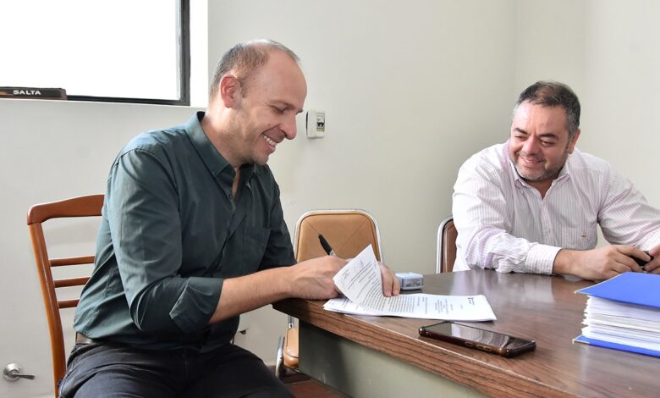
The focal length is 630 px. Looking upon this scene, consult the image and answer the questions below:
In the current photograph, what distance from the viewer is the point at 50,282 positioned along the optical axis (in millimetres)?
1723

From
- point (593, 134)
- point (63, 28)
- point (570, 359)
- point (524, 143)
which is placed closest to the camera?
point (570, 359)

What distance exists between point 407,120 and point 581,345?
252 cm

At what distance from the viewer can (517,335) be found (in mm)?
1125

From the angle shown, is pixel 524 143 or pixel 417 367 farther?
pixel 524 143

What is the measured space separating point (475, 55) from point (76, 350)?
3.01 meters

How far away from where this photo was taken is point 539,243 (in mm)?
2070

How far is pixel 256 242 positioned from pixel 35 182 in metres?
1.15

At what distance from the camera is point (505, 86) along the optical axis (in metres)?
3.96

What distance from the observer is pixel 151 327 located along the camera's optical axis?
1.34m

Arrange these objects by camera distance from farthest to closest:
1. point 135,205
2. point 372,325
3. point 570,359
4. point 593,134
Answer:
point 593,134 → point 135,205 → point 372,325 → point 570,359

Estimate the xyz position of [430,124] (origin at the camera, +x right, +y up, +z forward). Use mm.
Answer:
(571, 426, 3611)

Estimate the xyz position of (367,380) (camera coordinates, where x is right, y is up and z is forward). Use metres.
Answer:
(0.07, -0.36, 1.26)

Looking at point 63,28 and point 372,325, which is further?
point 63,28

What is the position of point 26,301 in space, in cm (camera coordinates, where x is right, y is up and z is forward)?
(-114, -39, 238)

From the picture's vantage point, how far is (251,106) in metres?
1.62

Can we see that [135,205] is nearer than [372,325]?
No

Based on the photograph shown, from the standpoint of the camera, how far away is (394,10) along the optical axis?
339cm

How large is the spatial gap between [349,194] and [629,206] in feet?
4.65

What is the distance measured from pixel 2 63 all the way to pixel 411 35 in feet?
6.67

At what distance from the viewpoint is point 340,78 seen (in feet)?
10.5

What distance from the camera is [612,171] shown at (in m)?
2.33

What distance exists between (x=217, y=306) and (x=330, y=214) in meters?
1.25
